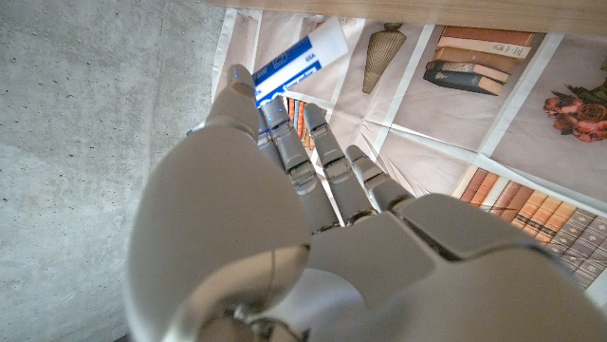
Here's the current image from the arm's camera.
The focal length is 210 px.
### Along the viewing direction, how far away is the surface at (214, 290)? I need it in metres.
Estimated at 0.039 metres.

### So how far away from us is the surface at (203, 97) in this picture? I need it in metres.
0.923 metres or so.

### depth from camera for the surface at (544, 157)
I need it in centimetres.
31.3 centimetres, roughly.

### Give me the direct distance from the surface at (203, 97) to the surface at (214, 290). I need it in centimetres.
Around 102.8 centimetres.

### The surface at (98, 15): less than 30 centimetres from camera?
no

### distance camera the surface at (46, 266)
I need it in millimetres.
Close to 773 millimetres.

